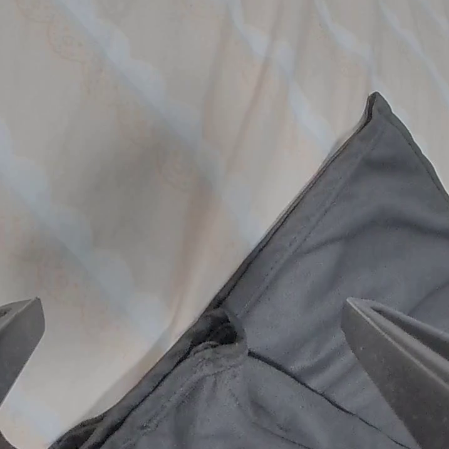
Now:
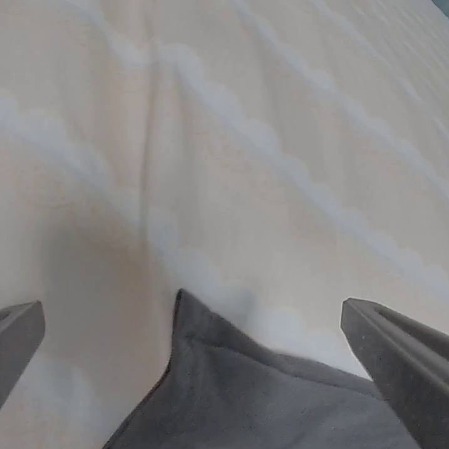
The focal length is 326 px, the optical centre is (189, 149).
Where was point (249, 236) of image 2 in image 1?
[407, 81]
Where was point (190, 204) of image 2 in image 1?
[382, 49]
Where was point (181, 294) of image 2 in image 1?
[376, 90]
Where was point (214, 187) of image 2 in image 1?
[393, 47]
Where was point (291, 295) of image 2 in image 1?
[423, 125]
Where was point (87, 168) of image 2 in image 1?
[335, 9]
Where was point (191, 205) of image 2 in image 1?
[382, 50]
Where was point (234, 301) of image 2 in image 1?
[397, 110]
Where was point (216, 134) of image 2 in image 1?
[395, 20]
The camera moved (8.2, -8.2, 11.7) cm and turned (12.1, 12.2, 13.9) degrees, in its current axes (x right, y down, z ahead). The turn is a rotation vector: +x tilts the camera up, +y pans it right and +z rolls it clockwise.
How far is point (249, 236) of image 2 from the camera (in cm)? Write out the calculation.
Match in image 1: (407, 81)
Lens distortion: too large to triangulate
Depth: about 16.0 cm
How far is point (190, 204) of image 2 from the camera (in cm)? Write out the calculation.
Match in image 1: (382, 49)
Lens distortion: too large to triangulate
Depth: about 15.4 cm
